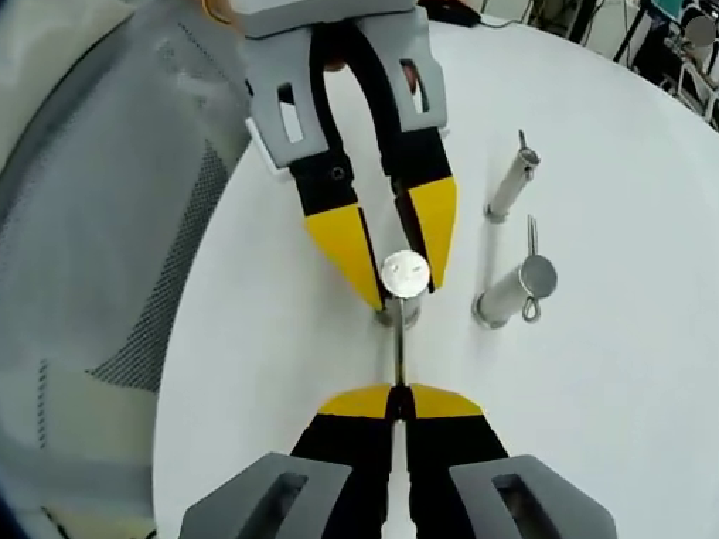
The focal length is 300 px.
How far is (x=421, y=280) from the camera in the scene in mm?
113

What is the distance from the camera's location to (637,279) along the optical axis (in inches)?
6.42

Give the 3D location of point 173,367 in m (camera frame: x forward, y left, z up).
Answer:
(0.170, 0.129, -0.068)

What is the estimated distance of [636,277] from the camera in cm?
16.4

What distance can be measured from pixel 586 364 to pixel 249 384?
215 mm

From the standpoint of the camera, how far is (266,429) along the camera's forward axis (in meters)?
0.155

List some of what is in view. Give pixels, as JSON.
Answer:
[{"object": "thin cotter pin", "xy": [399, 354]}]

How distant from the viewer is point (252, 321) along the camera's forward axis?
17.8cm

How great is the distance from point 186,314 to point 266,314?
6.4 cm

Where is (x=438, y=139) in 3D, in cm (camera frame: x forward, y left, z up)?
(11.1, -3.1, 5.3)

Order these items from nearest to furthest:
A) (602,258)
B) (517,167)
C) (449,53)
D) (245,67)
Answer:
(245,67) → (517,167) → (602,258) → (449,53)

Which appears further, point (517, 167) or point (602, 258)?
point (602, 258)

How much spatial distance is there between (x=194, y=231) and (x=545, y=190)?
308 mm

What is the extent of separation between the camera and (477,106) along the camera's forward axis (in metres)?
0.232

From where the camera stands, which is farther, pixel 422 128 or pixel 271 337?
pixel 271 337

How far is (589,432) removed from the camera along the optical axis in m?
0.133

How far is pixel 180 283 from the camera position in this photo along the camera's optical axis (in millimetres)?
248

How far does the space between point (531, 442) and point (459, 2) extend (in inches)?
19.43
